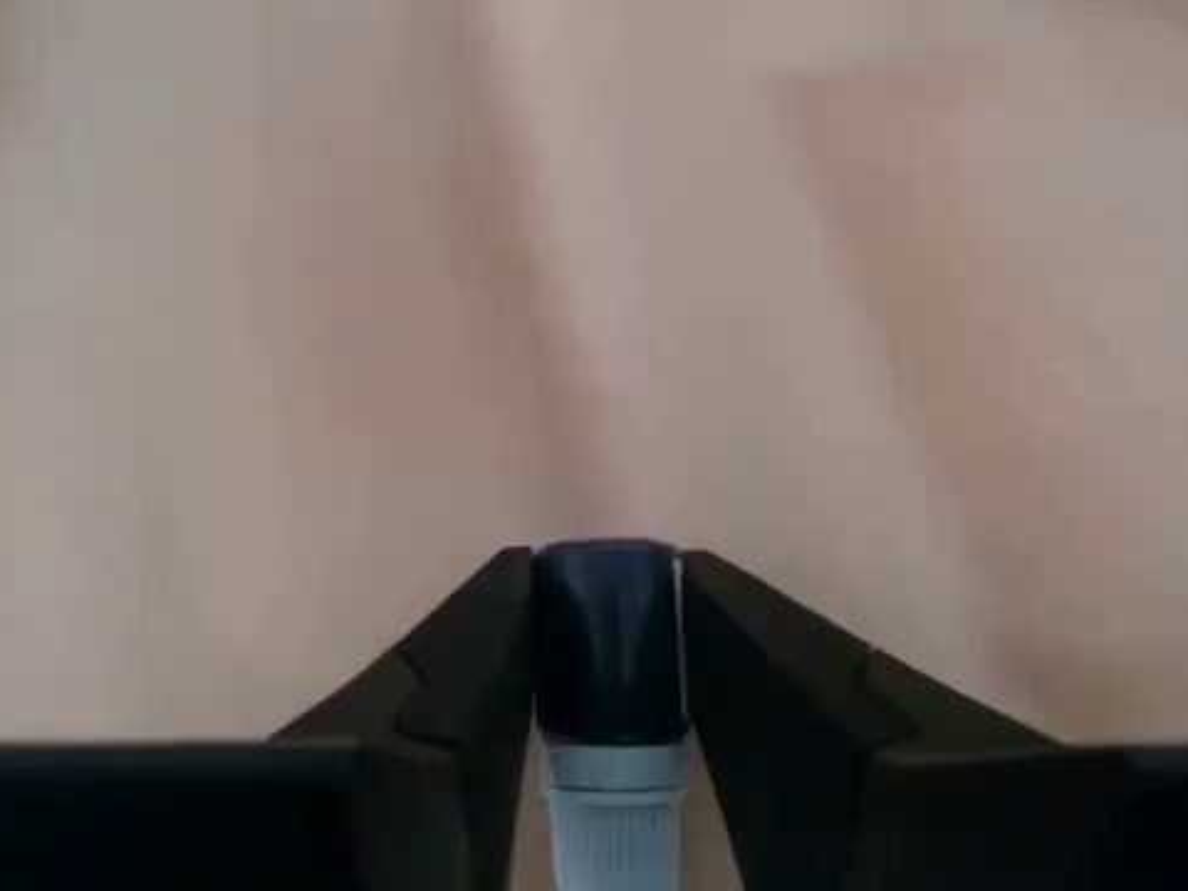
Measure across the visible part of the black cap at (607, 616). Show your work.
True size ≈ 2.4 cm
Edges: (605, 539), (612, 742)
Size in the image = √((612 − 605)² + (742 − 539)²) = 203 px
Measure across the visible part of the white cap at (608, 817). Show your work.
True size ≈ 1.6 cm
Edges: (553, 817), (679, 817)
Size in the image = 679 − 553 = 126 px
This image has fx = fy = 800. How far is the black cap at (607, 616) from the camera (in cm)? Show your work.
Depth = focal length × true size ÷ size in the image = 800 × 2.4 ÷ 203 = 9.5 cm
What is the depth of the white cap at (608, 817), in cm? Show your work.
Depth = focal length × true size ÷ size in the image = 800 × 1.6 ÷ 126 = 10.2 cm
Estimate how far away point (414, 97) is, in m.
0.149
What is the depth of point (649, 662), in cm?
9.8
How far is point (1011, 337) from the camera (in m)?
0.126
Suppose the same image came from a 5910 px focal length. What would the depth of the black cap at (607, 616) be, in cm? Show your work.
Depth = focal length × true size ÷ size in the image = 5910 × 2.4 ÷ 203 = 69.9 cm
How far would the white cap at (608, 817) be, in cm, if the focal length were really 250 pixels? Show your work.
Depth = focal length × true size ÷ size in the image = 250 × 1.6 ÷ 126 = 3.2 cm
